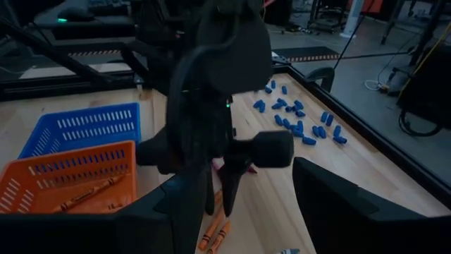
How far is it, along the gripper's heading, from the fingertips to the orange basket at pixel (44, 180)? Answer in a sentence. The forward distance from the fingertips along the tool axis to the orange basket is 16.8cm.
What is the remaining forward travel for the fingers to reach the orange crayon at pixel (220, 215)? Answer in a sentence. Looking down the gripper's axis, the fingertips are behind the orange crayon at pixel (220, 215) by 14.5cm.
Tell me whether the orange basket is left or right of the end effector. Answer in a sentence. To line up with the orange basket, the gripper must shift left.
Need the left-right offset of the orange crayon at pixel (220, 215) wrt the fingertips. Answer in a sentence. In the left-right direction, the orange crayon at pixel (220, 215) is displaced from the claw by 2.2cm left.
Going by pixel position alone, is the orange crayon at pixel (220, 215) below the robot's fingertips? Yes.
